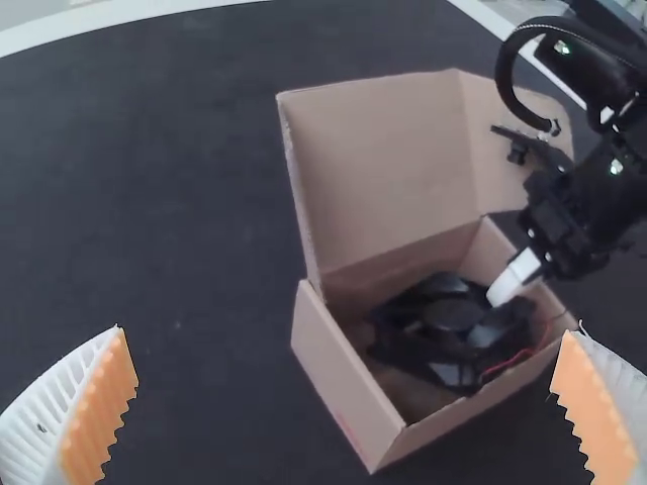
how far is it the spot at pixel 164,155 to the spot at pixel 355,407
I need it in inches. -> ~14.4 inches
Need depth of the spot at pixel 237,253 from the camera. I need it in inches. -> The camera is 19.8 inches from the spot at pixel 237,253.
distance from camera to the spot at pixel 310,52, in inches? -> Close to 31.0 inches.
Give the depth of the spot at pixel 164,155 relative to the camera. I need it in inches. -> Roughly 22.8 inches from the viewpoint.
Find the distance between the spot at pixel 273,318 and the camera. I need it in inches. -> It's roughly 18.2 inches from the lens.
From this vantage point, how far off is the spot at pixel 299,43, in inches? -> Roughly 31.6 inches from the viewpoint.
What's the range from the camera to the spot at pixel 355,407, in inches? -> I'd say 14.4 inches.
depth of the spot at pixel 51,169
I need it in inches. -> Somewhere near 21.1 inches.
